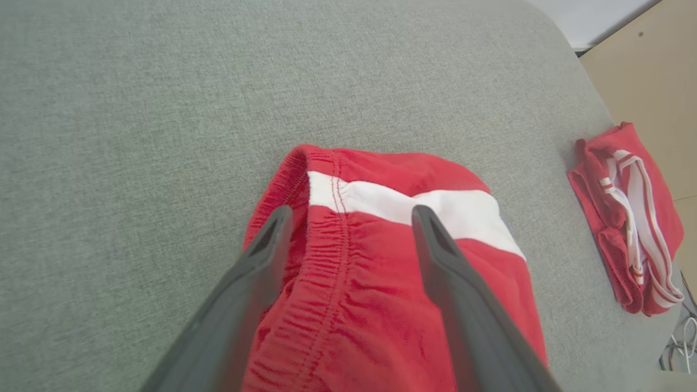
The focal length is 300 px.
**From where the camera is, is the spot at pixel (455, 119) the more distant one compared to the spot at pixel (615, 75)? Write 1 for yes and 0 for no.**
0

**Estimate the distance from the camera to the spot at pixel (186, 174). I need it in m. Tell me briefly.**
0.160 m from the camera.

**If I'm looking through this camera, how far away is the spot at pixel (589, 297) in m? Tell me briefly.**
Maybe 0.258 m.

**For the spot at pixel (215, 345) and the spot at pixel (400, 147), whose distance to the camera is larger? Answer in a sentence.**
My answer is the spot at pixel (400, 147).

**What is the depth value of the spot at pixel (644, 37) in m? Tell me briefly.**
Roughly 0.830 m from the viewpoint.

